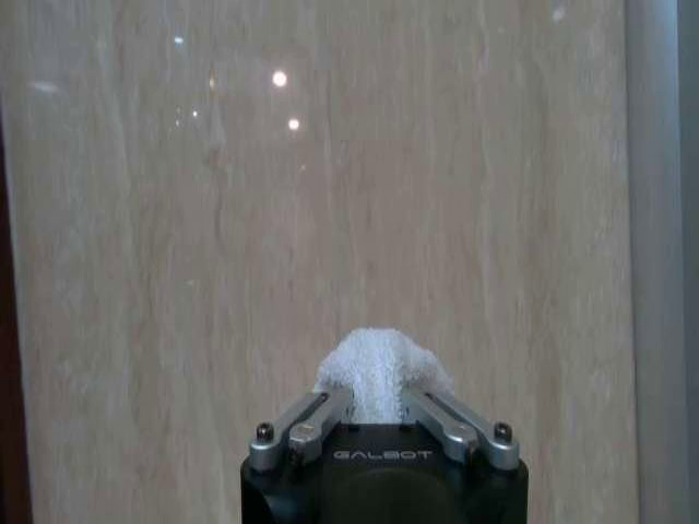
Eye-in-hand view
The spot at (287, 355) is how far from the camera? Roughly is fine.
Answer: 26cm.
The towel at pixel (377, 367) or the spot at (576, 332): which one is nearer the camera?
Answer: The towel at pixel (377, 367).
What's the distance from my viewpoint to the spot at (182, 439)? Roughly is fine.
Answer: 26cm.
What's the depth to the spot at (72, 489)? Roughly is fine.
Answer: 25cm.
